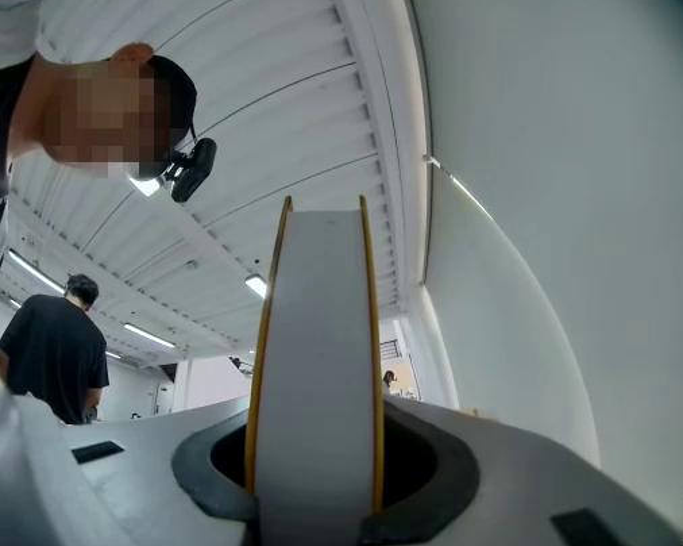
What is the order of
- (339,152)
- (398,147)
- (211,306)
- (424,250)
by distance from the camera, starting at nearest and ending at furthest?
1. (398,147)
2. (339,152)
3. (424,250)
4. (211,306)

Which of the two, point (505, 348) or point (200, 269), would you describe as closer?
point (505, 348)

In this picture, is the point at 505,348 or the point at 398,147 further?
the point at 398,147

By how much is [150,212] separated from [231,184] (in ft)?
2.93

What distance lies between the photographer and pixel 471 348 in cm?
142.7

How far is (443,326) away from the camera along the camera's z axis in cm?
203.6

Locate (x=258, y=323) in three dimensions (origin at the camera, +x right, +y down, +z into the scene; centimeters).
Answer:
(-155.8, 94.2, 357.8)

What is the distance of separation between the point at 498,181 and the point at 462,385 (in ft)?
6.04

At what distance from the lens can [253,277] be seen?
2.05 meters

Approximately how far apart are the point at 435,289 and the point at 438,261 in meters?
0.40

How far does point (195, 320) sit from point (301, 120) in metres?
3.60

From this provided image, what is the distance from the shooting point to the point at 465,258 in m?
1.27

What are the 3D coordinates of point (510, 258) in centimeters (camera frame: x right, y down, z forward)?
(76.6, -7.6, 79.7)

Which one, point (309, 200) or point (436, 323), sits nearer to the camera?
point (309, 200)

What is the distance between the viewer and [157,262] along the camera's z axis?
76.02 inches

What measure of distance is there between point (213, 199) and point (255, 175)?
45.9 centimetres

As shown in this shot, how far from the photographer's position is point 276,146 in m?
1.40

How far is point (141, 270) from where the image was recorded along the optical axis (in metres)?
1.95

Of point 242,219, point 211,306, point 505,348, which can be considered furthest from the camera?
point 211,306

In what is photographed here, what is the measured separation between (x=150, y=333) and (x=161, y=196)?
3515 mm

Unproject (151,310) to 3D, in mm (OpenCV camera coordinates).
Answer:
(-3086, 553, 2525)

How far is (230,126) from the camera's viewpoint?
118.8cm

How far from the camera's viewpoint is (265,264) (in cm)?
240.2
